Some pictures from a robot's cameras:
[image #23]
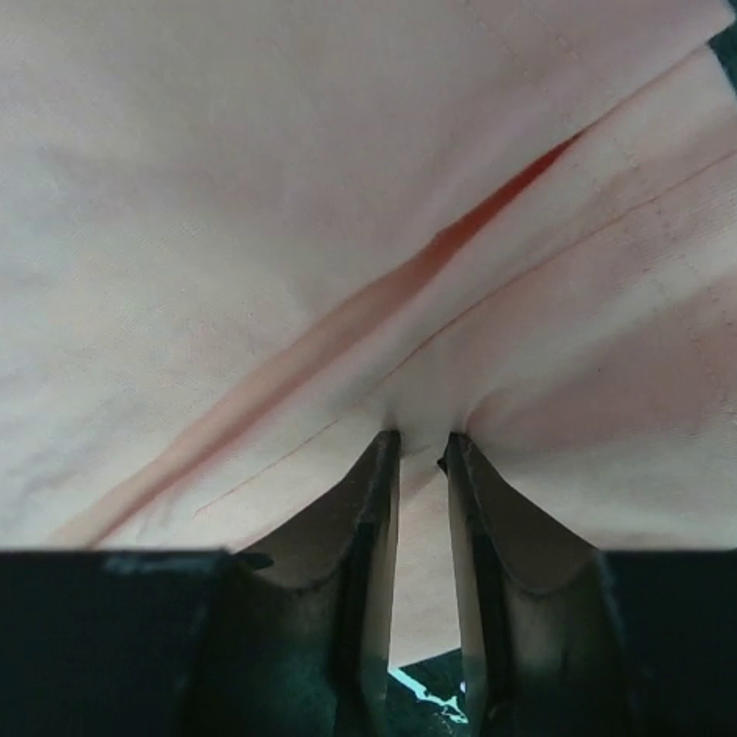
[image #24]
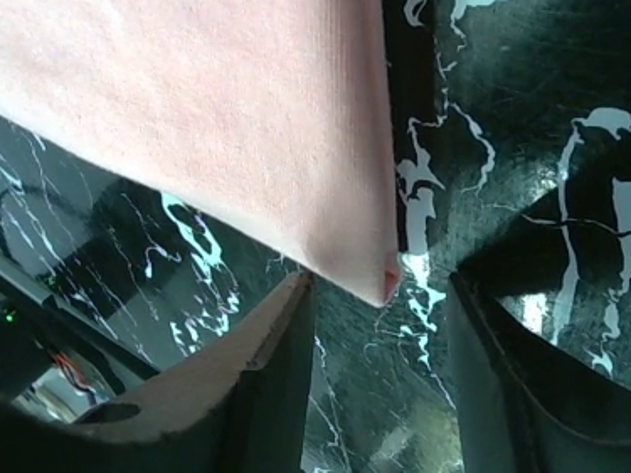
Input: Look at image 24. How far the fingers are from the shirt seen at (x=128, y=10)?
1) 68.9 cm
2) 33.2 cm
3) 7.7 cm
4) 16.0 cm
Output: 3)
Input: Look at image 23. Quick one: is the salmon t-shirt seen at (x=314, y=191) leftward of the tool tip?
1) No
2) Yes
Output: 2)
